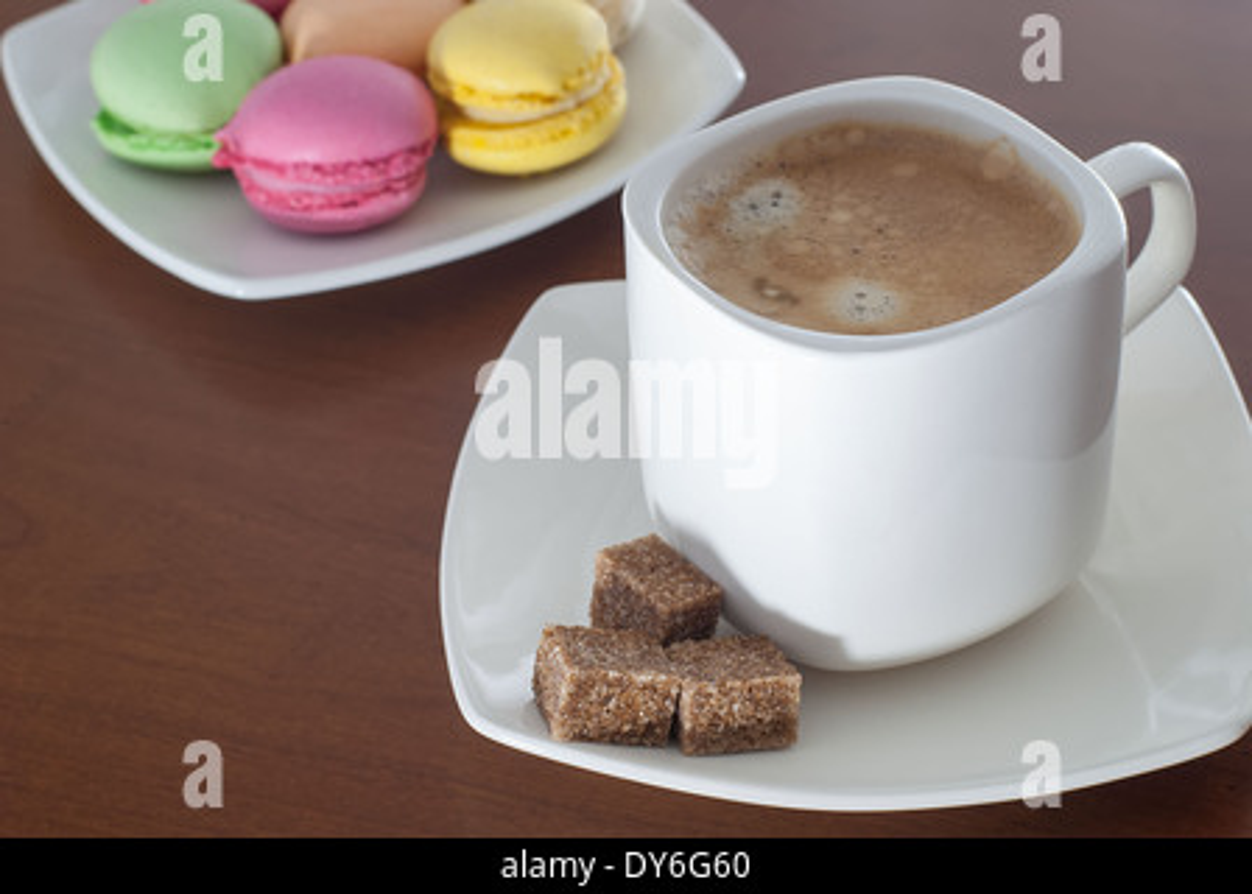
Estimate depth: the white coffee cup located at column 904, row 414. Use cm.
approximately 39.9 centimetres
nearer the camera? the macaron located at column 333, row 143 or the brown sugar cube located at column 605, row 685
the brown sugar cube
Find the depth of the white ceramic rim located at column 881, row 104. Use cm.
approximately 45.3 centimetres
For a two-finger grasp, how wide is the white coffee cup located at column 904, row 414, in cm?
approximately 8.8 centimetres
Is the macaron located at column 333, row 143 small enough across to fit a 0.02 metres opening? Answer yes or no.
no
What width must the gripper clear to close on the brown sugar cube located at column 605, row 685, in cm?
approximately 1.8 centimetres
